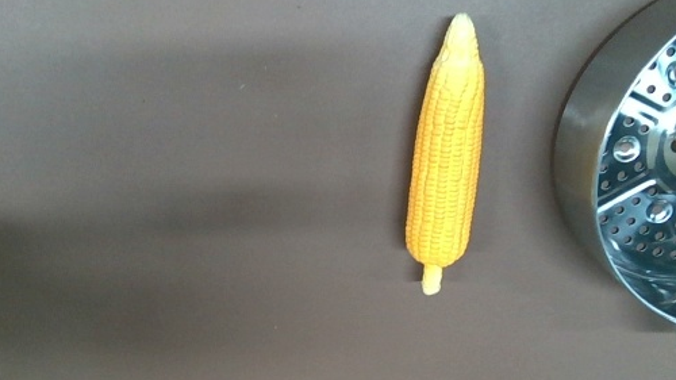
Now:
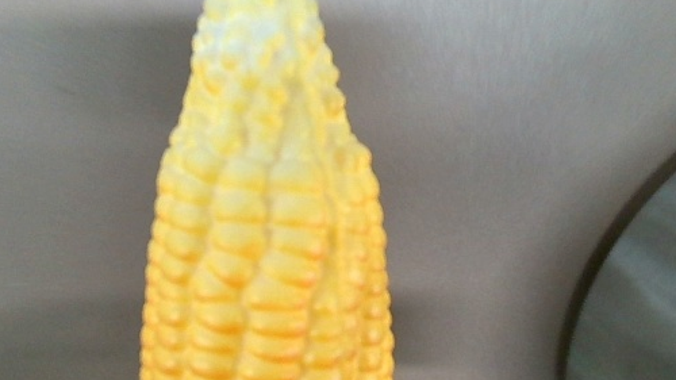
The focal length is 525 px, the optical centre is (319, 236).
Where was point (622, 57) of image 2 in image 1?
out of view
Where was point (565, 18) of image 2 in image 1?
out of view
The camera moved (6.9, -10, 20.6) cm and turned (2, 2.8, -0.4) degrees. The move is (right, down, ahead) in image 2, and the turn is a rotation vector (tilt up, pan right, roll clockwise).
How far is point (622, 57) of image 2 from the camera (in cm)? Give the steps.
Match in image 1: out of view, so can't triangulate
Depth by eye ~ 16.7 cm
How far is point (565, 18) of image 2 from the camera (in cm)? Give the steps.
Match in image 1: out of view, so can't triangulate
Depth by eye ~ 16.4 cm
